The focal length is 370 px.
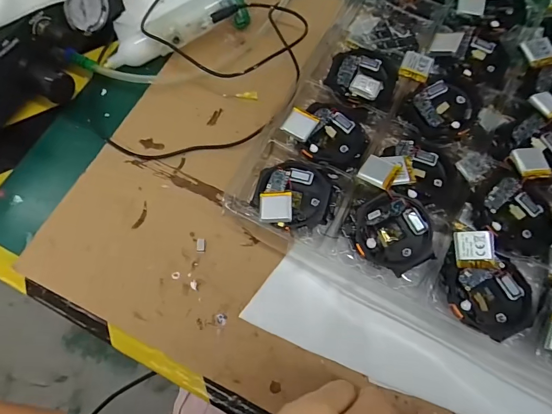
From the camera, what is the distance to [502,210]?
10.00 inches

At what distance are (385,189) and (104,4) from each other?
1.014 ft

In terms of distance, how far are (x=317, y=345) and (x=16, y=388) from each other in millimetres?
1020

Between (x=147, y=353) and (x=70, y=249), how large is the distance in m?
0.10

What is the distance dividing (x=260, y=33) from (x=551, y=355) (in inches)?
13.35

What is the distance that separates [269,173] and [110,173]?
0.457 ft

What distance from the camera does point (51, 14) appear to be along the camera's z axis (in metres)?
0.31

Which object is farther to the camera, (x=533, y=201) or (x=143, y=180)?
(x=143, y=180)

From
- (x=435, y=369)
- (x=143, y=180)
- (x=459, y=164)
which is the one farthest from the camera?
(x=143, y=180)

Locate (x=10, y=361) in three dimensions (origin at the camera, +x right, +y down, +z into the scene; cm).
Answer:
(-67.8, 39.5, 95.4)

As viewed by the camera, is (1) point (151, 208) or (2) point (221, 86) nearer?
(1) point (151, 208)

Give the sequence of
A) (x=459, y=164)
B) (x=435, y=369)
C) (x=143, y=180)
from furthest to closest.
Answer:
(x=143, y=180), (x=459, y=164), (x=435, y=369)

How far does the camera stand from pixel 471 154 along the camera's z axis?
0.28m

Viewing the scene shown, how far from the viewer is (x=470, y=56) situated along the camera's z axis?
0.29 metres

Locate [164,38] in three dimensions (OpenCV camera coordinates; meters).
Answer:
(-0.097, -0.147, 0.326)

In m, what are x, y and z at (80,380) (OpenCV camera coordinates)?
(-0.495, 0.440, 0.946)

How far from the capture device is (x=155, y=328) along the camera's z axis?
0.26 meters

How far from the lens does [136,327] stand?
0.26m

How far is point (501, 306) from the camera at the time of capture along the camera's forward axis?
236mm

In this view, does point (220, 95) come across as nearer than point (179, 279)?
No

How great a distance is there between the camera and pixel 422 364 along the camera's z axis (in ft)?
0.83

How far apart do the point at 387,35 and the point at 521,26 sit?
4.35 inches

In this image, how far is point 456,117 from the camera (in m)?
0.28
